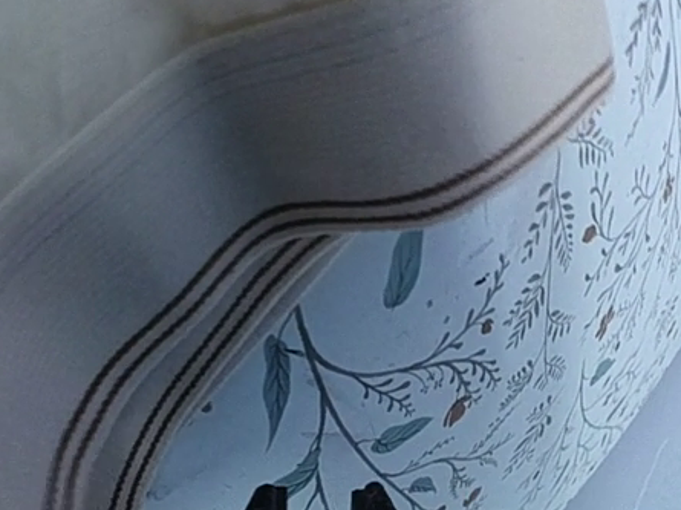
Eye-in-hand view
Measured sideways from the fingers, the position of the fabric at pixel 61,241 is 3.5 centimeters to the left.
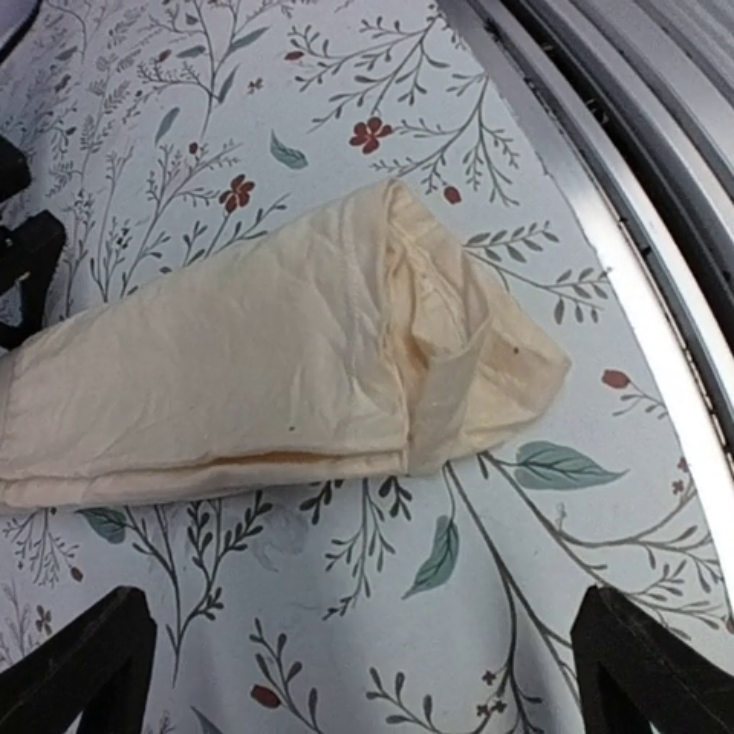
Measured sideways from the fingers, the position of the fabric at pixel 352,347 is 0.4 centimeters to the left.
